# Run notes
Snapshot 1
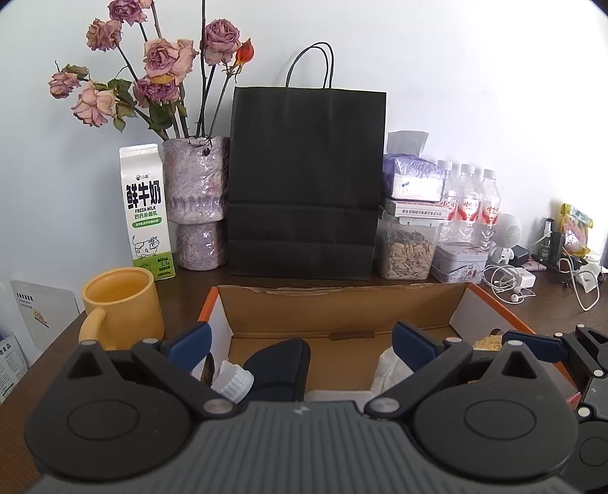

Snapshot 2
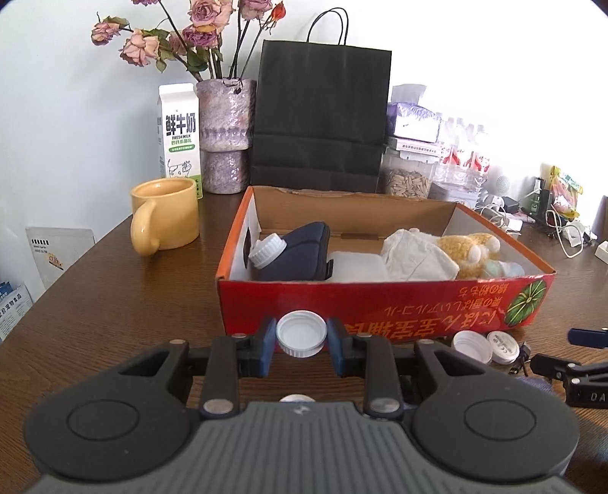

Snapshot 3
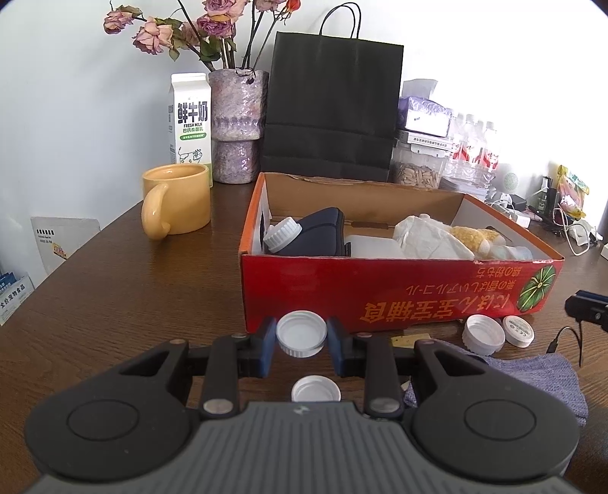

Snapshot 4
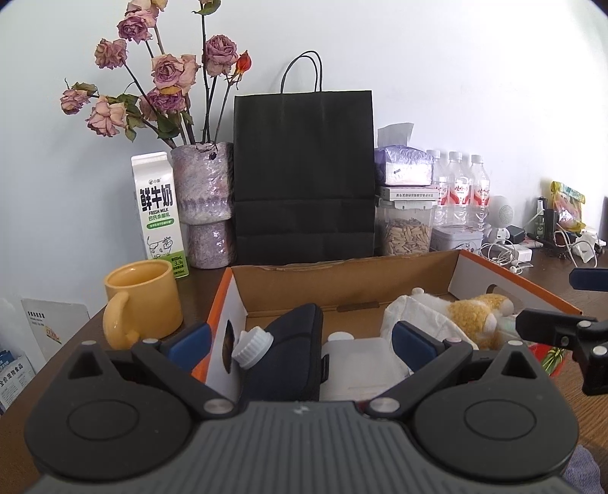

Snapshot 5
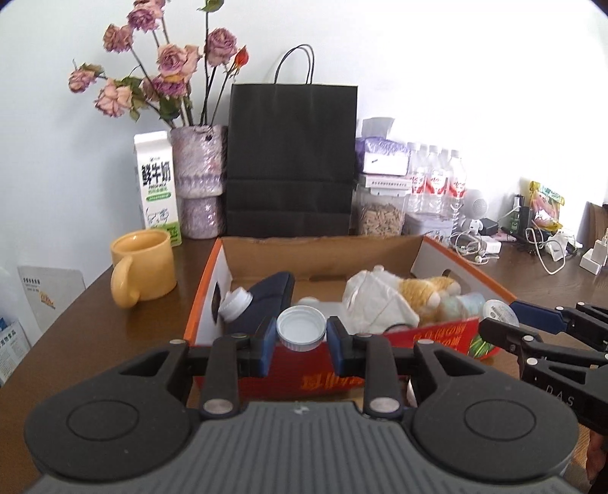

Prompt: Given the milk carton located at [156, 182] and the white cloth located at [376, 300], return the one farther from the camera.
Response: Looks like the milk carton.

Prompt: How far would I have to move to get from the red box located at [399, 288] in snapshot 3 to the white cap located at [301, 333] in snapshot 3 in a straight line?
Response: Just about 9.3 centimetres.

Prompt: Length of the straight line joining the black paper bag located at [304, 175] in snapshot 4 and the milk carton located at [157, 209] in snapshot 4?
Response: The distance is about 26.7 centimetres.

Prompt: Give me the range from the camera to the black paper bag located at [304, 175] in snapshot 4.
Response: Its depth is about 49.5 centimetres.

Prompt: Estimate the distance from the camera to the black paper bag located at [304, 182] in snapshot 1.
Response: Approximately 45.6 centimetres.

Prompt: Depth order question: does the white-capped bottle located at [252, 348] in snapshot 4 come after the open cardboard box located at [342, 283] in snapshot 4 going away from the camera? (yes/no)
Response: No

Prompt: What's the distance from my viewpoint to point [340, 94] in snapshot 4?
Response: The camera is 44.9 centimetres from point [340, 94] in snapshot 4.

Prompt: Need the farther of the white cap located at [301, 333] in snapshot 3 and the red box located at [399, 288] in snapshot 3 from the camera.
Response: The red box sits farther back.

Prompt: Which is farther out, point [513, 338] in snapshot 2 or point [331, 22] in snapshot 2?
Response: That's point [331, 22] in snapshot 2.

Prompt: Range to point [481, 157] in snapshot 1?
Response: Maybe 53.4 centimetres.

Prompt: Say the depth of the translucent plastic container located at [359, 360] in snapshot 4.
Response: About 20.8 centimetres.

